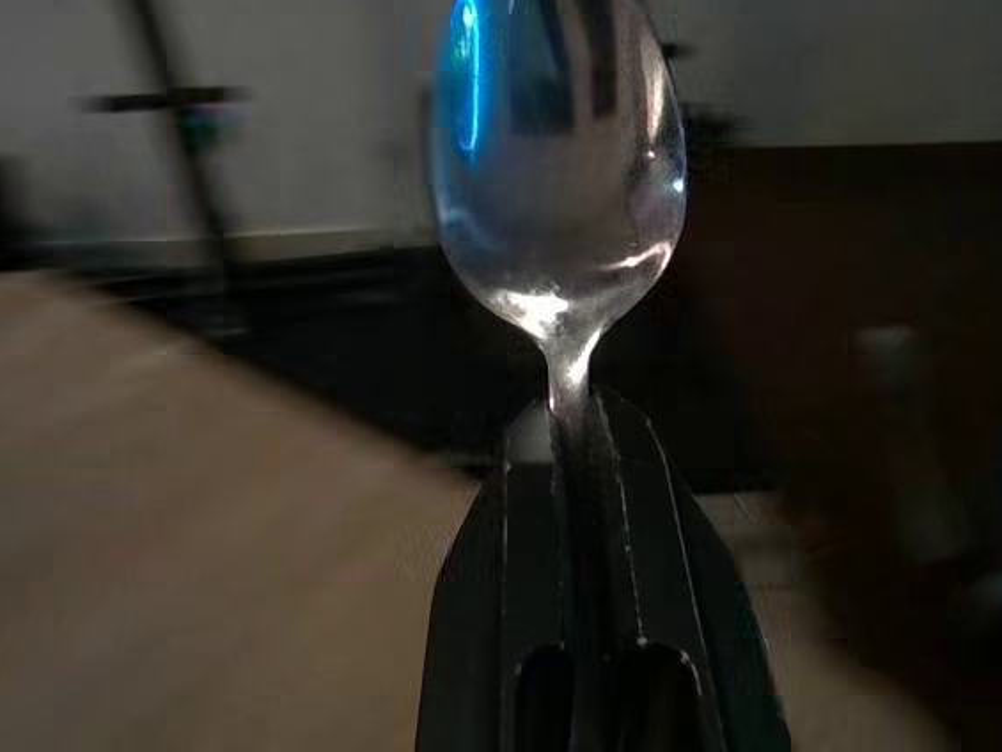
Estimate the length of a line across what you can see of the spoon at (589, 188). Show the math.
True size ≈ 4.1 cm
Edges: (435, 188), (685, 188)
Apparent size = 685 - 435 = 250 px
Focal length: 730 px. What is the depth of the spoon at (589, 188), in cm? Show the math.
Depth = focal length × true size / apparent size = 730 × 4.1 / 250 = 12.0 cm
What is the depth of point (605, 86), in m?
0.115
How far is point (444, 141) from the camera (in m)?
0.122
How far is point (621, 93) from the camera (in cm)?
11.5
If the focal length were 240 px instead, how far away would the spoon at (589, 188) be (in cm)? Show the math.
Depth = focal length × true size / apparent size = 240 × 4.1 / 250 = 3.9 cm
